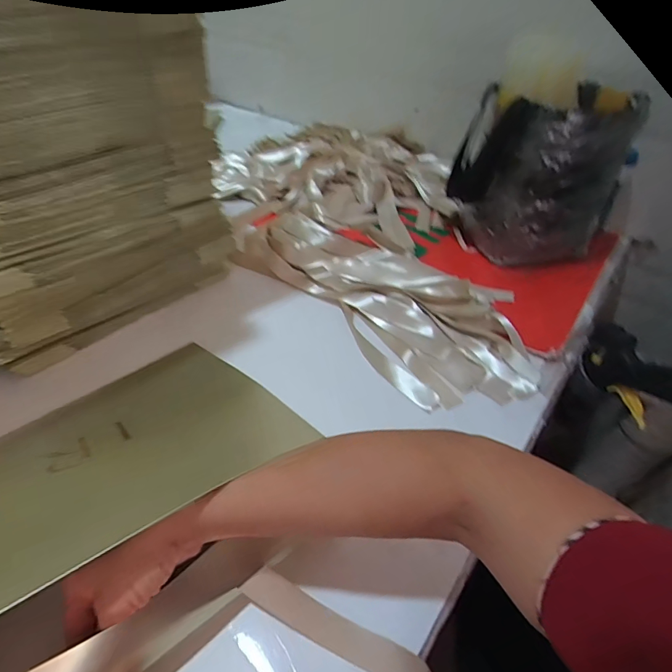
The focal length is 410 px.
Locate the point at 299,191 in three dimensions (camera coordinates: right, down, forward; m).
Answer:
(-0.071, -0.284, 0.815)

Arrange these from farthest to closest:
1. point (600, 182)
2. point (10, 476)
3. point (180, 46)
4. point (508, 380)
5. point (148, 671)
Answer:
point (600, 182), point (508, 380), point (180, 46), point (10, 476), point (148, 671)

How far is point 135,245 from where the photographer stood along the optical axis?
0.516 metres

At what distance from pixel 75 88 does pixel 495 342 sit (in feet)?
1.745

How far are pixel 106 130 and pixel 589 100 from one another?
0.729 m

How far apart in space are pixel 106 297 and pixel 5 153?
0.587 feet

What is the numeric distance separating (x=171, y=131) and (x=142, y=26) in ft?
0.363

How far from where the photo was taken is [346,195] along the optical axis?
81.1 centimetres

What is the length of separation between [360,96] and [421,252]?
602mm

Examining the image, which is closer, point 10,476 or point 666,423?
point 10,476

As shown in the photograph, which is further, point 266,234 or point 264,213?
point 264,213

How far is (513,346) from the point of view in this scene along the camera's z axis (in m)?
0.522

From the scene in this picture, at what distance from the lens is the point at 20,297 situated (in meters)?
0.459

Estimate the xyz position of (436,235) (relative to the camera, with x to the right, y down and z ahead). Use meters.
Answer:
(0.190, -0.190, 0.786)

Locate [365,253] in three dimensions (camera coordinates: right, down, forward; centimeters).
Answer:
(4.8, -13.3, 66.8)

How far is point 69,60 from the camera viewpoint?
0.372 metres

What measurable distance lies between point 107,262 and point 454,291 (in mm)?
449

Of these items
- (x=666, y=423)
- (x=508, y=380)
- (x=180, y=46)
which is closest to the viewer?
(x=180, y=46)

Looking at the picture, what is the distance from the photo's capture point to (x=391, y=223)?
0.787 metres

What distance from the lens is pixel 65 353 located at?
0.521 metres

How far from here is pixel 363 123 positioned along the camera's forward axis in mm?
1116

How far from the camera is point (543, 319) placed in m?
0.644

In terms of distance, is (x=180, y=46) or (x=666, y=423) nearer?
(x=180, y=46)
